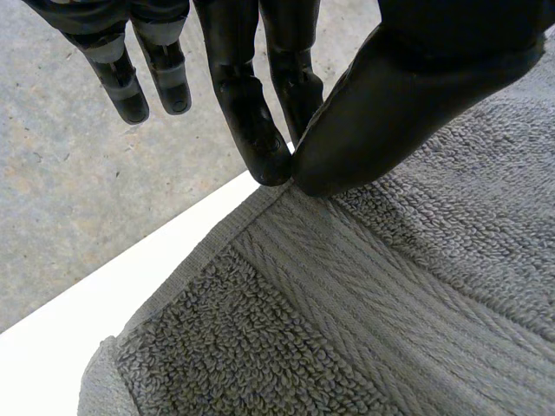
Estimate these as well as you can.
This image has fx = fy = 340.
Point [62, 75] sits 44.4 centimetres from the camera.
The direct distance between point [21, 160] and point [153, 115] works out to 17.9 centimetres.
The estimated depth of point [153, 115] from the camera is 50.4 centimetres.
